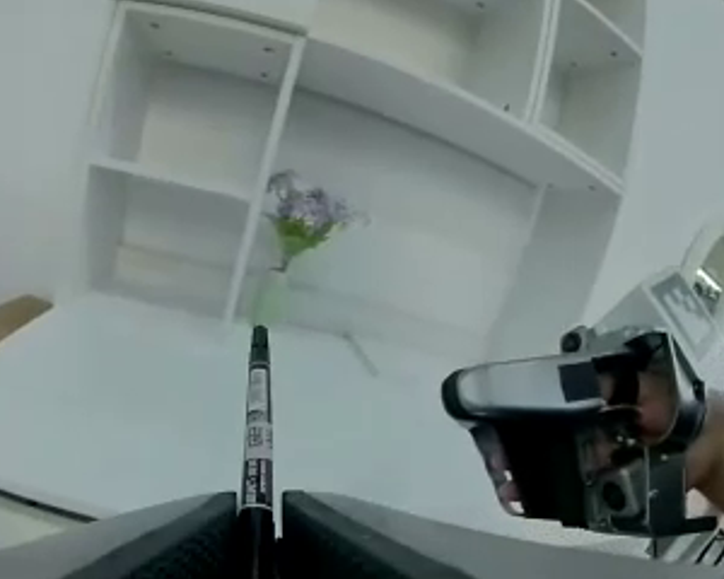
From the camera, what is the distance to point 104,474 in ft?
0.78

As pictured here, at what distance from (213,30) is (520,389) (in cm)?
62.6

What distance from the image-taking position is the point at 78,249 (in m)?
0.48

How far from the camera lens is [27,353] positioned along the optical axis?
330 mm

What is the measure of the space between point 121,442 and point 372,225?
71.7 cm

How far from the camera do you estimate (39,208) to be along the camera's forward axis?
63.7cm

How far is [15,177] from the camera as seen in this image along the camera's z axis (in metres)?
0.60

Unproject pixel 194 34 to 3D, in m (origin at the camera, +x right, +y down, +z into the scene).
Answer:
(-0.253, -0.437, 0.504)

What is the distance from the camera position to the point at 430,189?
0.91 meters

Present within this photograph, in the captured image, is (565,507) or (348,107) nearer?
(565,507)

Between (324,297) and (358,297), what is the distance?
8.6 cm

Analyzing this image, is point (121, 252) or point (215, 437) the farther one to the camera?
point (121, 252)

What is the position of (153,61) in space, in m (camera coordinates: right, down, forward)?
(-0.386, -0.473, 0.590)

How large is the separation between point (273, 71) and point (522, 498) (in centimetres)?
74.2

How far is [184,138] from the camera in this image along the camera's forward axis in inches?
27.62

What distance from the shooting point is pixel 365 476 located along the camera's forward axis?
40.1 cm

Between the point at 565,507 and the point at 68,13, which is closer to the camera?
the point at 565,507

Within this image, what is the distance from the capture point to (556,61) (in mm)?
904

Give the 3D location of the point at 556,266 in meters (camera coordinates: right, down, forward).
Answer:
(0.486, -0.060, 0.914)

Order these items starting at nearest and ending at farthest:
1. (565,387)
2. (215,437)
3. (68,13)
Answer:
(565,387) < (215,437) < (68,13)

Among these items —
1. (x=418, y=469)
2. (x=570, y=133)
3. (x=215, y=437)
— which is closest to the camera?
(x=215, y=437)

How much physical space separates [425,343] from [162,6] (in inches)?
36.41

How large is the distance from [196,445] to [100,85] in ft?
1.77
